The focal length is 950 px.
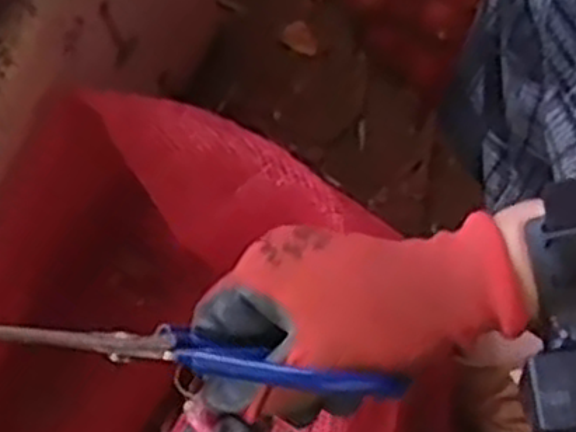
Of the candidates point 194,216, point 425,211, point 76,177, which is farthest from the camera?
point 425,211

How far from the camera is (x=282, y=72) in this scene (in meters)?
0.889

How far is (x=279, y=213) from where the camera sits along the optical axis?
0.570 meters

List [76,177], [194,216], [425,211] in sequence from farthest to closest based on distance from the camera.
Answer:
[425,211] > [76,177] > [194,216]

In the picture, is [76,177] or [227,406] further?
[76,177]

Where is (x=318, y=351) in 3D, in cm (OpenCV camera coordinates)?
(1.2, 5.4, 37.9)

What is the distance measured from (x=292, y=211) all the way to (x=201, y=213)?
0.060 meters

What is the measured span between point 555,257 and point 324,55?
0.560 metres

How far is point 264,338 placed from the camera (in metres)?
0.400

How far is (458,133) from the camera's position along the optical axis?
2.272 feet

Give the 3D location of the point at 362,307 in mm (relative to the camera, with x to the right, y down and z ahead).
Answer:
(30, 37, 377)

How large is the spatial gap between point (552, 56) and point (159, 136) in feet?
0.774

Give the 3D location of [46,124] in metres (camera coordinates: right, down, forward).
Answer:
(-0.161, -0.061, 0.628)

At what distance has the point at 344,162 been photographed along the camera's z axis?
0.879 metres

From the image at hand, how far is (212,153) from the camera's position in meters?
0.573

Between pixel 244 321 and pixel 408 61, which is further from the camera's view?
pixel 408 61

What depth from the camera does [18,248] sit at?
642mm

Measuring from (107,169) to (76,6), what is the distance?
118 mm

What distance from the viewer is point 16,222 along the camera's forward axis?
25.13 inches

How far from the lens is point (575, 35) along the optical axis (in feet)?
1.481

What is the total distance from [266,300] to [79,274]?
311 mm

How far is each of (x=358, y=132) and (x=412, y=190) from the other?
0.080m

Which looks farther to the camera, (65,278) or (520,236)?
(65,278)
